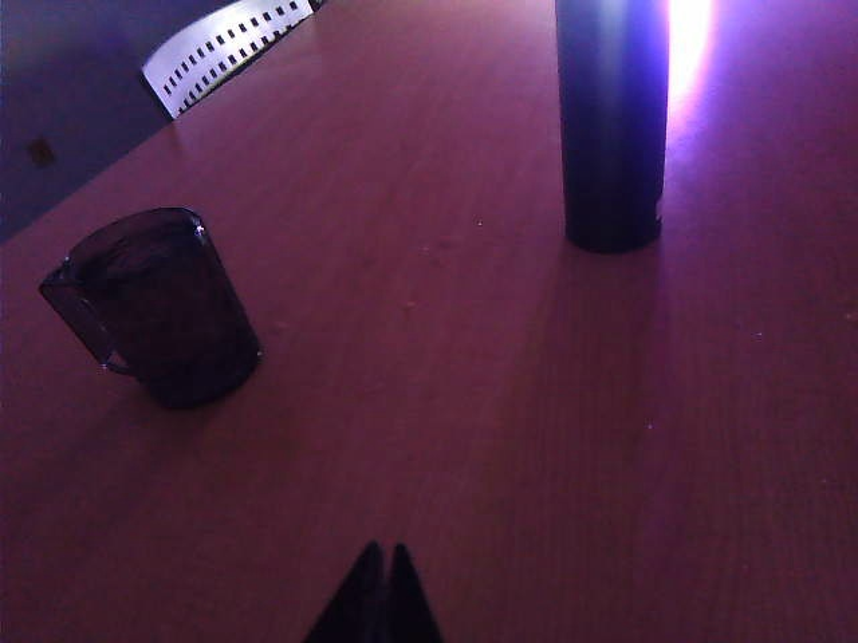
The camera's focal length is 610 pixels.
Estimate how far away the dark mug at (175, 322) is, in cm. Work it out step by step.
True size ~ 12.5 cm
Opposite edges: (98, 229), (233, 391)
Apparent size = sqrt((233 - 98)**2 + (391 - 229)**2) = 211 px
Depth = focal length * true size / apparent size = 610 * 12.5 / 211 = 36.1 cm
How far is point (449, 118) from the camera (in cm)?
66.4
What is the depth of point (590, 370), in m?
0.340
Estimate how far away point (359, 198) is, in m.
0.559
